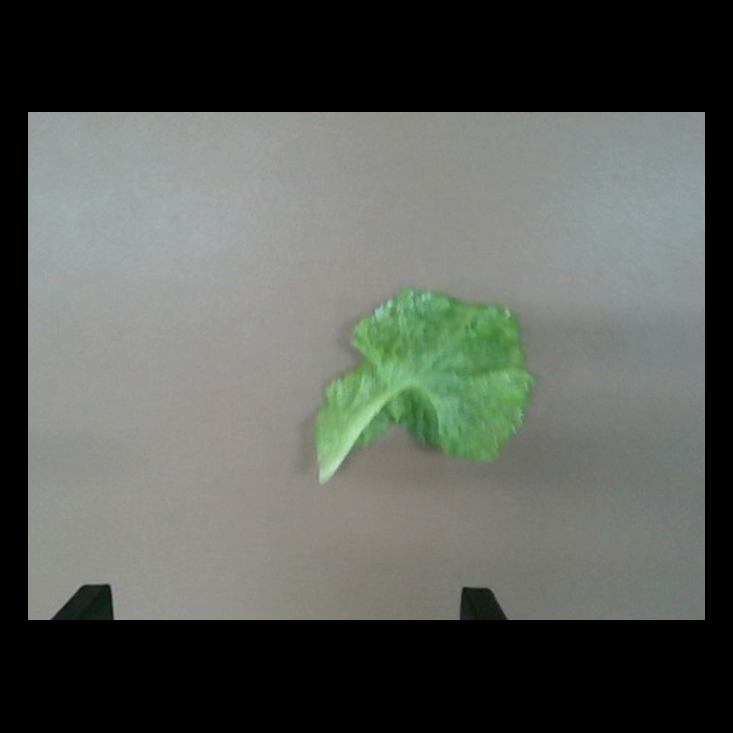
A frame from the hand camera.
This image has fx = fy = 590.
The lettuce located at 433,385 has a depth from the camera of 40.7 cm.
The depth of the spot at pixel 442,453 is 44.0 cm.
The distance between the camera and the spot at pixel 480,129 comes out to 40.4 cm.
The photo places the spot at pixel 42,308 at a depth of 40.5 cm.
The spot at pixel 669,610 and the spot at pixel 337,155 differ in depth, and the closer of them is the spot at pixel 337,155.
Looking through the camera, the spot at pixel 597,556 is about 46.0 cm away.
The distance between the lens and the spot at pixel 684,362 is 43.9 cm.
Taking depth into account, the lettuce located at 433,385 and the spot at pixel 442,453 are 6.3 cm apart.
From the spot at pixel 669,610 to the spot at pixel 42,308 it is 52.8 cm.
